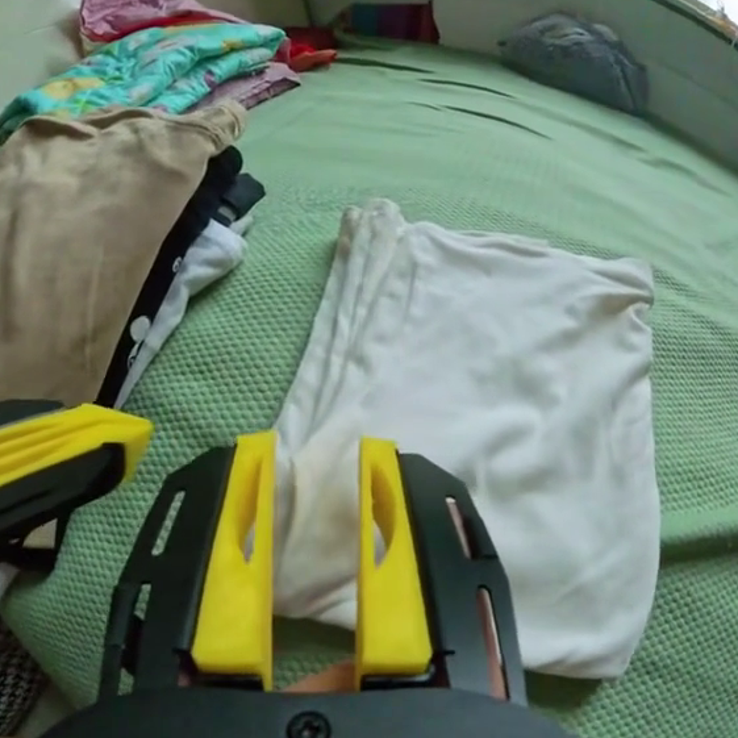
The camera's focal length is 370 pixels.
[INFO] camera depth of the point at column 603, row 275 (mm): 271
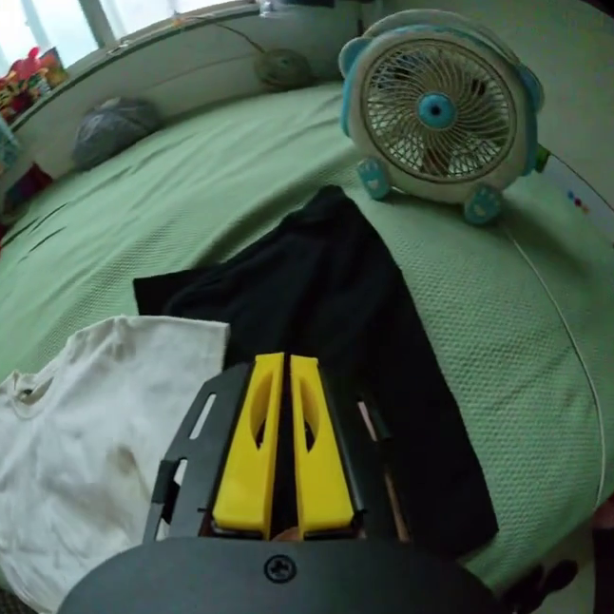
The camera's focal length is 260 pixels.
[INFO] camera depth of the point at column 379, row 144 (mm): 364
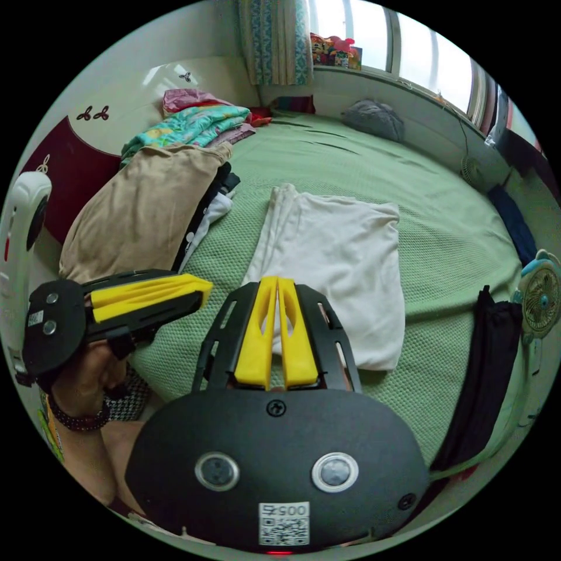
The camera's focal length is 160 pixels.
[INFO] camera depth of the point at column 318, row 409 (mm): 44
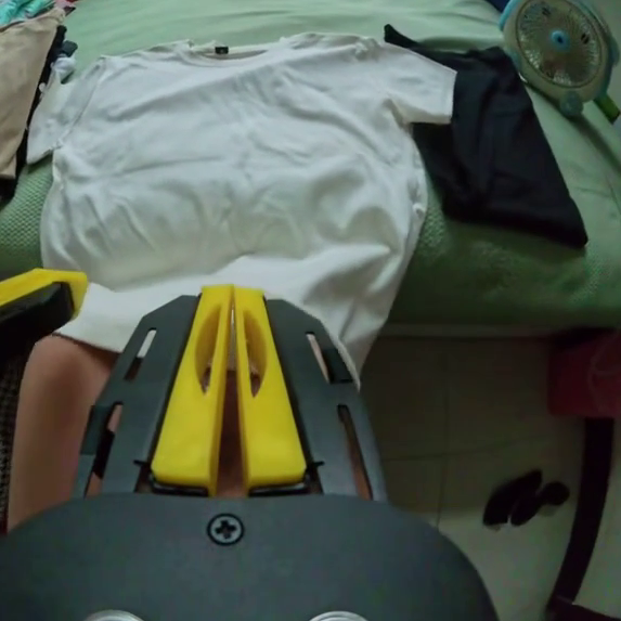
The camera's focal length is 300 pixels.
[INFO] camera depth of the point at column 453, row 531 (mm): 681
